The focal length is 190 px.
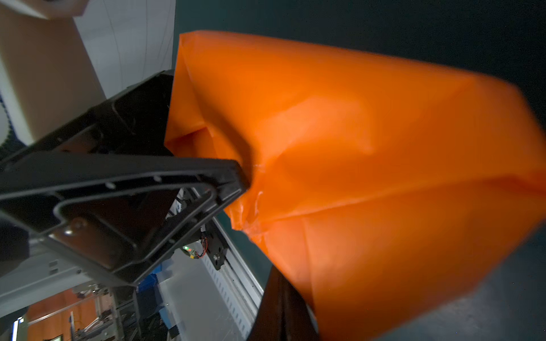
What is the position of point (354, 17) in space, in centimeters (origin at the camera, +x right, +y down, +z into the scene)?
(6.8, -12.7, 17.6)

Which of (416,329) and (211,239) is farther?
(211,239)

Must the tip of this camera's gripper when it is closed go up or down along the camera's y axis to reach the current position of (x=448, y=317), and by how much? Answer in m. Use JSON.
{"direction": "down", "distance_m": 0.059}

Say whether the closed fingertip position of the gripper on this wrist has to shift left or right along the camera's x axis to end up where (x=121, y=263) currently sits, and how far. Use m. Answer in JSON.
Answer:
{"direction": "left", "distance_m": 0.075}

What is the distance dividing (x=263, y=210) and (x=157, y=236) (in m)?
0.059

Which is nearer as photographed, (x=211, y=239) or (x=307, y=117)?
(x=307, y=117)

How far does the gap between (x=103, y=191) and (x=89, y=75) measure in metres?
0.082

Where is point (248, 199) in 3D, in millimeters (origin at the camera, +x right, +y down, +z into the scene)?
(-14, 15, 85)

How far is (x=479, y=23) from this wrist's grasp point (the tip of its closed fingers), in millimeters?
190

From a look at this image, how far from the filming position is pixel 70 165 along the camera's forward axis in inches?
2.74

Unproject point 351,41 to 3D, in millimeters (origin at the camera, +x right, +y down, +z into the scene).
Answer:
(67, -108, 180)

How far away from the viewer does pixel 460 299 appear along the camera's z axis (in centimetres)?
13.9

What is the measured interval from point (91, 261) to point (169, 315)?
0.850 metres

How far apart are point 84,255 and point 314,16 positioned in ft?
0.830

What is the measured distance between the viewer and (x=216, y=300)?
0.416 meters

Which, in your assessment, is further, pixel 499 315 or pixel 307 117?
pixel 499 315

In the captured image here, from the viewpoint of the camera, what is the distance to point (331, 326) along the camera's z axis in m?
0.066

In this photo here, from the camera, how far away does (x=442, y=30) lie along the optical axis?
135 mm

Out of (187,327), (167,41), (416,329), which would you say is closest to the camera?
(416,329)

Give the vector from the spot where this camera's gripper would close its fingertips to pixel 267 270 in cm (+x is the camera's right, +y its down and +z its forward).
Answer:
(-1.8, 10.2, 19.7)

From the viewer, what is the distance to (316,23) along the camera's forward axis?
0.667ft

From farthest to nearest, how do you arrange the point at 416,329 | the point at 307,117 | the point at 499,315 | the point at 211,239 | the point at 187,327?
the point at 187,327 → the point at 211,239 → the point at 416,329 → the point at 499,315 → the point at 307,117

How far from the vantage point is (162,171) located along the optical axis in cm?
7.7

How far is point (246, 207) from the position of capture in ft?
0.282

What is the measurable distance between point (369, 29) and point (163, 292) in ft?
3.162

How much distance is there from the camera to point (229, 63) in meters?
0.075

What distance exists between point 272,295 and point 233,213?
0.039m
